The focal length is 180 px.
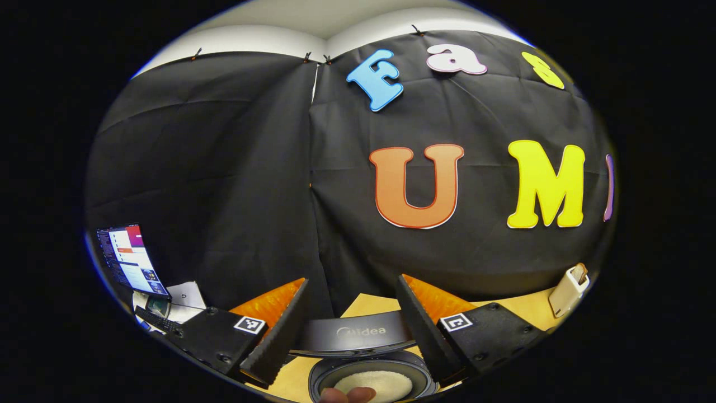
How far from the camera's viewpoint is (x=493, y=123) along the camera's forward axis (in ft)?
1.147

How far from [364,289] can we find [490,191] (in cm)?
64.8

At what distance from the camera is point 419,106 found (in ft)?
1.590

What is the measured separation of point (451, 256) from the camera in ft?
1.577

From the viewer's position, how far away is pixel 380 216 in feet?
1.963

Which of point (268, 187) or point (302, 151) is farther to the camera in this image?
point (302, 151)

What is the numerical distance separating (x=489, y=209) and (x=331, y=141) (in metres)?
0.635

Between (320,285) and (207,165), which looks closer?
(207,165)

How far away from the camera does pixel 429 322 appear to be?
67 mm

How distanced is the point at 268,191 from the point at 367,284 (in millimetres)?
591

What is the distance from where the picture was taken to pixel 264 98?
1.822 ft

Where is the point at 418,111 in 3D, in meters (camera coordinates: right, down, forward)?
(0.205, -0.347, 0.492)

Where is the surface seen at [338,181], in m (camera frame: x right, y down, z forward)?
(-0.071, -0.093, 0.672)

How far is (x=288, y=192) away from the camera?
0.690 meters

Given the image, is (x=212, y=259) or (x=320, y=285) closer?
(x=212, y=259)

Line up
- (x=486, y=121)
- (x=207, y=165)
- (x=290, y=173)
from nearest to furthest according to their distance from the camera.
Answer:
1. (x=486, y=121)
2. (x=207, y=165)
3. (x=290, y=173)

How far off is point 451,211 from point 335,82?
2.634ft

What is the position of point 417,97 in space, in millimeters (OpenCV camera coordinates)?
(204, -409, 481)

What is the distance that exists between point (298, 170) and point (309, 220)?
24.4 cm

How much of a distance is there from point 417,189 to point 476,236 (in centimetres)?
25.2

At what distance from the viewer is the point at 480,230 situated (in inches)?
16.83

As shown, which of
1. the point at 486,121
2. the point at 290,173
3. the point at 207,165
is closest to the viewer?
the point at 486,121

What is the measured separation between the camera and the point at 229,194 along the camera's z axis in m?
0.547
